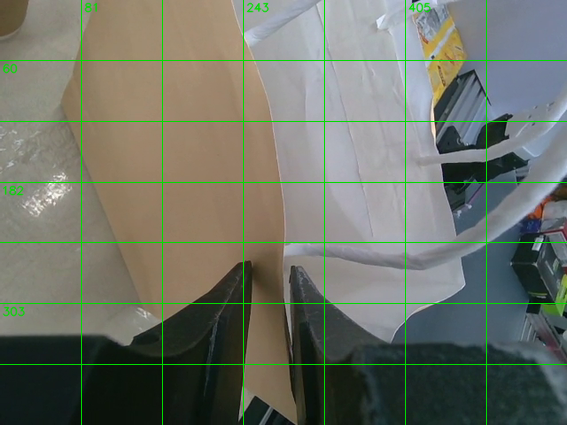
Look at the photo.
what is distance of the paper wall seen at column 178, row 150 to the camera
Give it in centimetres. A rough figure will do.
The depth is 18cm.
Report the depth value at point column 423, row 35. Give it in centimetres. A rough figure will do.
Depth: 64cm.
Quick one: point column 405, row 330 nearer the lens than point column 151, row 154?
nope
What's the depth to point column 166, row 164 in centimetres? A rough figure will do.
Its depth is about 19cm.
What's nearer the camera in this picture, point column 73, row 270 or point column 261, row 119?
Point column 261, row 119 is in front.
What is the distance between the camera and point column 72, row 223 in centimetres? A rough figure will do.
Roughly 31cm.
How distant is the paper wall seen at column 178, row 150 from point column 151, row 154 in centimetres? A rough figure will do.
It comes to 3cm.
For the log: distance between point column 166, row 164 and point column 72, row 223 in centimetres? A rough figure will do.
About 18cm, straight-line.
